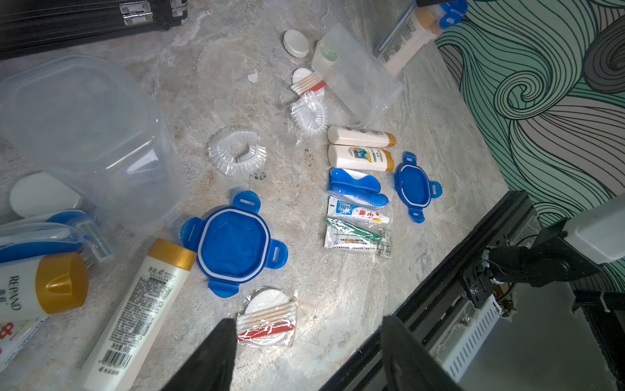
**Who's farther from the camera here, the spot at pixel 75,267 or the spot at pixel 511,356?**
the spot at pixel 511,356

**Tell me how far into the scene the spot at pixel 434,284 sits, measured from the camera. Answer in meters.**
~0.387 m

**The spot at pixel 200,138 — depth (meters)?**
~0.278 m

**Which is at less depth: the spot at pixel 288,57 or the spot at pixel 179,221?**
the spot at pixel 179,221

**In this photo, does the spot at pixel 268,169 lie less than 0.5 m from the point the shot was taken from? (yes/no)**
yes

